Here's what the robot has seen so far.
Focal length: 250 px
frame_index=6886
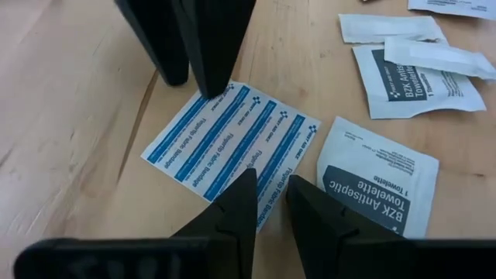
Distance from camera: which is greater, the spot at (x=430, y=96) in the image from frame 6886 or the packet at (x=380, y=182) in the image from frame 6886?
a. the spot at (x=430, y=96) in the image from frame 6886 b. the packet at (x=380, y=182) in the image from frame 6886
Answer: a
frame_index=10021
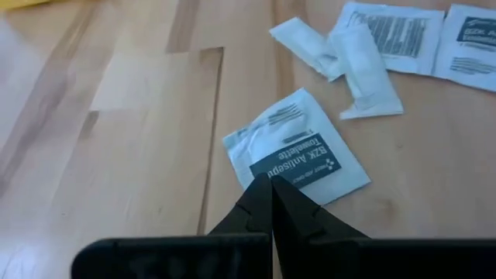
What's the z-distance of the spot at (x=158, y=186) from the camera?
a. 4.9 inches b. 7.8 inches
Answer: a
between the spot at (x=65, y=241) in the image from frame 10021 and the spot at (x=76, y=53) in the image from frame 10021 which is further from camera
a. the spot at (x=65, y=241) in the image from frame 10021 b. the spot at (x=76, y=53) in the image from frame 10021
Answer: b
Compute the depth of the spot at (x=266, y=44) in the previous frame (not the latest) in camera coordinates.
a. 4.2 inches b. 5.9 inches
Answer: b
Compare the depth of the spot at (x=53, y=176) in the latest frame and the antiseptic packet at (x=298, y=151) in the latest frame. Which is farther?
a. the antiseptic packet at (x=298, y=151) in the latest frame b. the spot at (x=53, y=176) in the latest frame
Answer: b
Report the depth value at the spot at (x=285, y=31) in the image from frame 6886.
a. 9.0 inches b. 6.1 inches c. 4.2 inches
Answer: b
